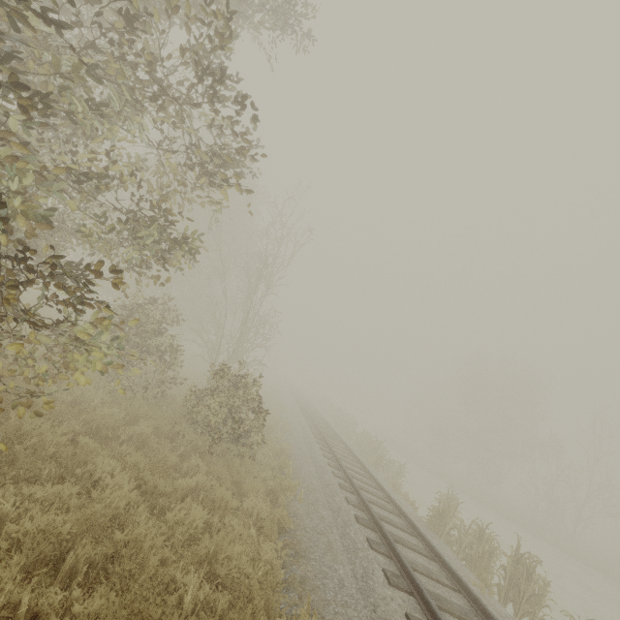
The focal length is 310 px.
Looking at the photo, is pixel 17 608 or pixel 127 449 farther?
pixel 127 449

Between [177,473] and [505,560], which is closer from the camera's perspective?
[177,473]

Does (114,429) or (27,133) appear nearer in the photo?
(27,133)

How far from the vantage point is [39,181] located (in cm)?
389

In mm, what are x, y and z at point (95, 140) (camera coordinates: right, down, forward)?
(-2793, -2200, 4035)

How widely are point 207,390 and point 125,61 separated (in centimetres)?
682

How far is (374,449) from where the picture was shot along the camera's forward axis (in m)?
17.7

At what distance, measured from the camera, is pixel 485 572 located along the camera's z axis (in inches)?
355

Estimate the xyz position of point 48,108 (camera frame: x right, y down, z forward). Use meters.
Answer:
(-2.93, -2.26, 3.47)

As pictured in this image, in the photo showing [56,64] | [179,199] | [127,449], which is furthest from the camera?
[179,199]

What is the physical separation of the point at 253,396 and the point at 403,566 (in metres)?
4.65

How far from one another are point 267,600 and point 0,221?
512cm

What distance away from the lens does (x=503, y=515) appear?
2811cm

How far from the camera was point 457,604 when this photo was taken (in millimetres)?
5527

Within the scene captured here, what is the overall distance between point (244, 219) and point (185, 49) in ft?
75.6

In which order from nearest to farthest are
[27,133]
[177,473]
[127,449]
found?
1. [27,133]
2. [127,449]
3. [177,473]

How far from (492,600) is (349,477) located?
427 cm

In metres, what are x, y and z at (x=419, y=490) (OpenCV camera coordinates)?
(7.50, 12.32, 21.14)

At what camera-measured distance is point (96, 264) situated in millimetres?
3574

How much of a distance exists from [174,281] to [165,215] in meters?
16.6

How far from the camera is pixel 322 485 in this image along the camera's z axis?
8.91 metres

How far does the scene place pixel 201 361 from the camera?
2278cm

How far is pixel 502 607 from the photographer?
22.8 ft
